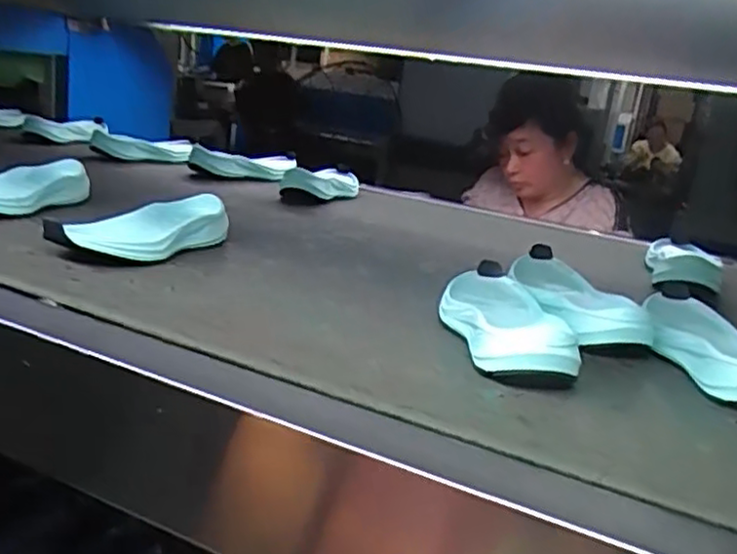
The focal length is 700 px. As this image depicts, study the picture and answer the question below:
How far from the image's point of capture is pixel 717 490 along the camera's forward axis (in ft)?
1.163

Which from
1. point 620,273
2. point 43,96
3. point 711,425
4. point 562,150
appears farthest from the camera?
point 43,96

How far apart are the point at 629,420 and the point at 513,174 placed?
107.6 centimetres

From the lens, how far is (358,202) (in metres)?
1.064

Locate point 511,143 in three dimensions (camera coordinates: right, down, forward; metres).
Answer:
(0.287, -0.268, 1.412)

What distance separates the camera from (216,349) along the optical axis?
0.443 meters

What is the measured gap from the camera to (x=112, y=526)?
955 mm

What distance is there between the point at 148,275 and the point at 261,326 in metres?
0.141

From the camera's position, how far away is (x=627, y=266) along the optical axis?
85.9 cm

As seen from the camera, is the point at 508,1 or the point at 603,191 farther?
the point at 603,191

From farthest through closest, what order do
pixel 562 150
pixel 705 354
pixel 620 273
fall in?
1. pixel 562 150
2. pixel 620 273
3. pixel 705 354

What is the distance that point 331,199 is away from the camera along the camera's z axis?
1021 mm

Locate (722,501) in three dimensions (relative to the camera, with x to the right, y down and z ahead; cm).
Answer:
(17.4, 11.0, 34.4)

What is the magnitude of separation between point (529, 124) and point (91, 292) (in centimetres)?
104.2

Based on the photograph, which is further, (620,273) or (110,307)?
(620,273)

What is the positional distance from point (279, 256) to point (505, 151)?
86.7cm

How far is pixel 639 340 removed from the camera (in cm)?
51.8

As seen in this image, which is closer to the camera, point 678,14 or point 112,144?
point 678,14

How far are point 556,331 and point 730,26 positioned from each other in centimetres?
69.6

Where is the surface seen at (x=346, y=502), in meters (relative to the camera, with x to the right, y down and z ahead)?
(-0.018, 0.189, 0.587)

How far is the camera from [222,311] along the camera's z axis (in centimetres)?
52.7

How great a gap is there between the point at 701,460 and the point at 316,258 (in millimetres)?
412

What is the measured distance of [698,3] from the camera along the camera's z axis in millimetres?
881
